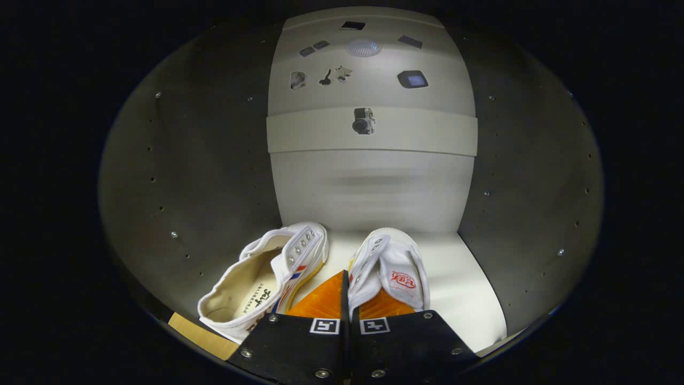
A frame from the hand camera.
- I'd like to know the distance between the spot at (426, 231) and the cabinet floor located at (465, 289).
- roughly 0.142 m
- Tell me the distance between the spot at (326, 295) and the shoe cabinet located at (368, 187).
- Around 0.190 m, point to point.
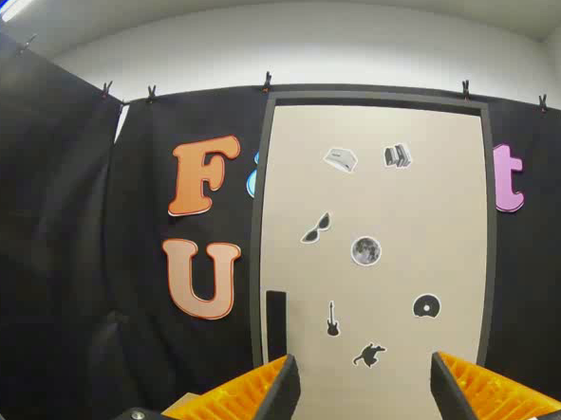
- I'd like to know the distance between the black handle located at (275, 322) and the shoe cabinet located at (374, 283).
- roughly 0.150 m
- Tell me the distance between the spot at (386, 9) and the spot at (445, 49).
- Around 0.493 m, point to point.
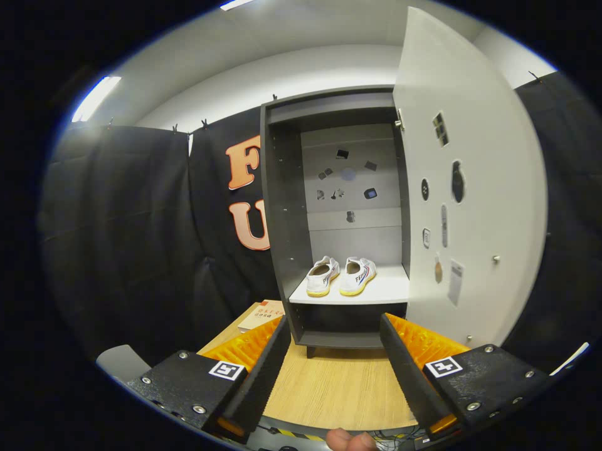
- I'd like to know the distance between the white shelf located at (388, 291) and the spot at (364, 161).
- roughly 0.508 m
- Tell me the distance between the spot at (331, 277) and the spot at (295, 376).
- Around 0.397 m, point to point.
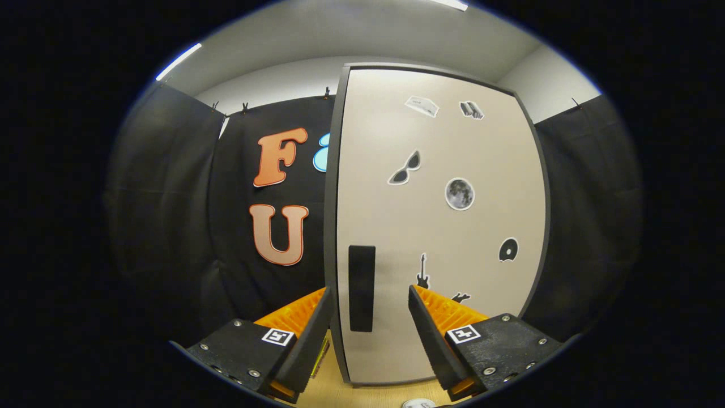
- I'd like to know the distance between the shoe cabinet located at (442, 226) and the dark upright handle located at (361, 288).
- roughly 0.124 m
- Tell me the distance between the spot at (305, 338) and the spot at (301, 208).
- Around 0.715 m, point to point.
